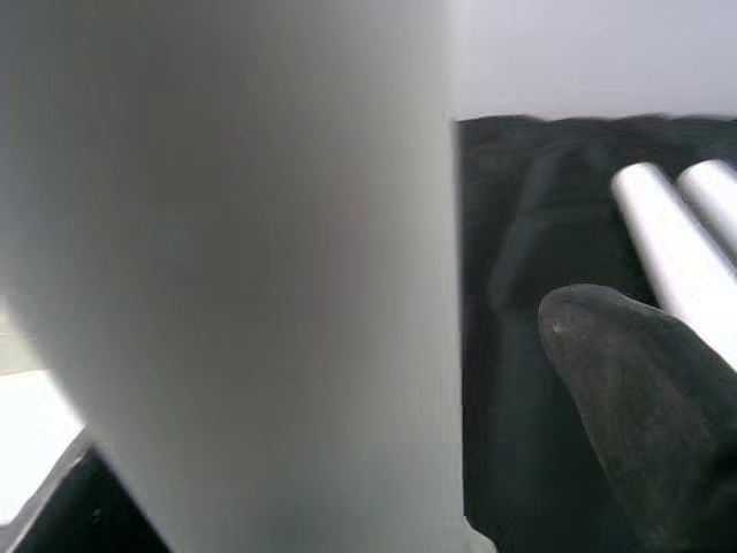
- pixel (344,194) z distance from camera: 8.6cm
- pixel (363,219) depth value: 9.4cm
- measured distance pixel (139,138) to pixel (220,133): 1.2cm
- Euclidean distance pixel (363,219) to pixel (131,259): 4.3cm
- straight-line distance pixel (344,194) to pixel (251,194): 2.1cm
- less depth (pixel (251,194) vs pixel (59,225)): pixel (251,194)
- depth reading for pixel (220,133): 6.7cm
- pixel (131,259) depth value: 7.4cm
